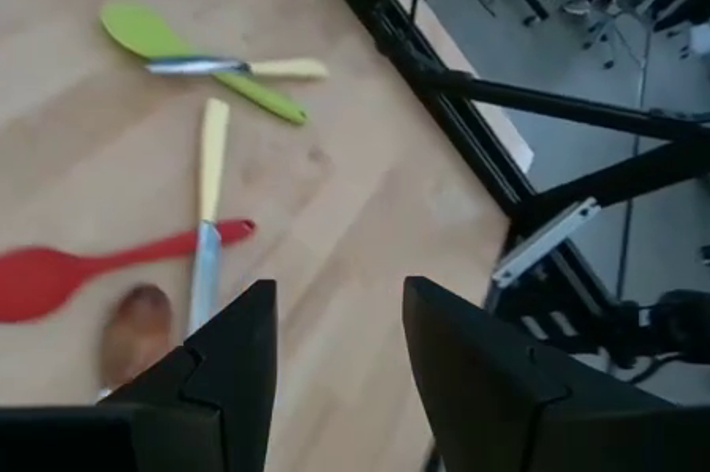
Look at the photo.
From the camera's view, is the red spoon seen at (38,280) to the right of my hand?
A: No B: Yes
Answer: A
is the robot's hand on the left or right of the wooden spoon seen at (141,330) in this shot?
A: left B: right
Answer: B
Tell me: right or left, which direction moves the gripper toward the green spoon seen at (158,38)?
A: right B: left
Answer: B
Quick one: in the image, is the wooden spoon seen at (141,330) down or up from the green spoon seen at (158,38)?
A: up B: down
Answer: B
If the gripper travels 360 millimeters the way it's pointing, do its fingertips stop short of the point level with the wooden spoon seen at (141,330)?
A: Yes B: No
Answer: B
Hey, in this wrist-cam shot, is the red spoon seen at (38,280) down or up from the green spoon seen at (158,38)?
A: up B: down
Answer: B
